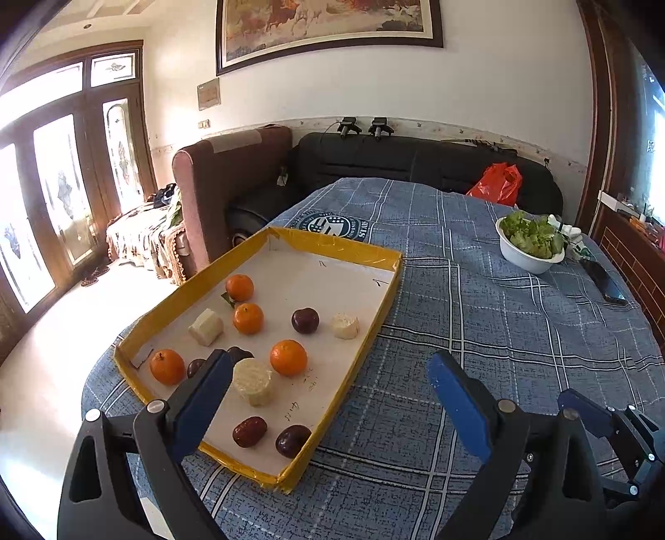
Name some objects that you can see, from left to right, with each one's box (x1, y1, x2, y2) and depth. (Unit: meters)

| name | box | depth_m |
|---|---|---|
| yellow cardboard tray | [114, 228, 401, 492] | 0.268 |
| black leather sofa | [173, 126, 563, 270] | 1.351 |
| peeled banana piece | [189, 309, 224, 346] | 0.252 |
| peeled banana piece | [232, 358, 273, 407] | 0.195 |
| brown red date | [233, 416, 268, 448] | 0.165 |
| peeled banana piece | [331, 314, 359, 340] | 0.264 |
| red plastic bag | [466, 163, 522, 207] | 0.918 |
| white bowl | [495, 218, 565, 275] | 0.331 |
| green lettuce | [500, 211, 564, 259] | 0.354 |

